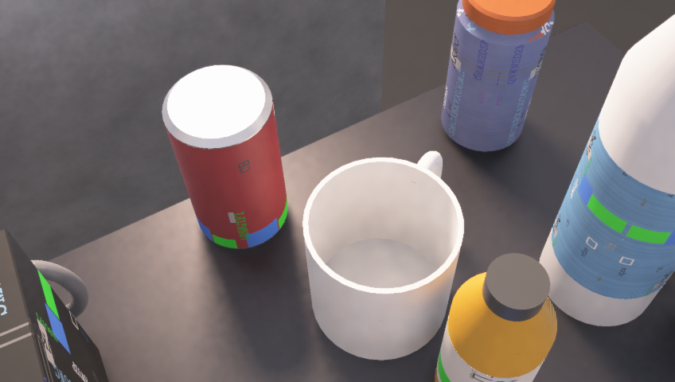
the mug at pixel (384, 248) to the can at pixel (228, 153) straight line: 14.2 centimetres
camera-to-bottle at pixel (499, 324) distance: 34.6 centimetres
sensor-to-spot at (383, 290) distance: 38.3 centimetres
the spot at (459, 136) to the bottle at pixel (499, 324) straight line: 22.3 centimetres
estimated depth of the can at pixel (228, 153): 41.6 centimetres
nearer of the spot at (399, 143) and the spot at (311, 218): the spot at (311, 218)
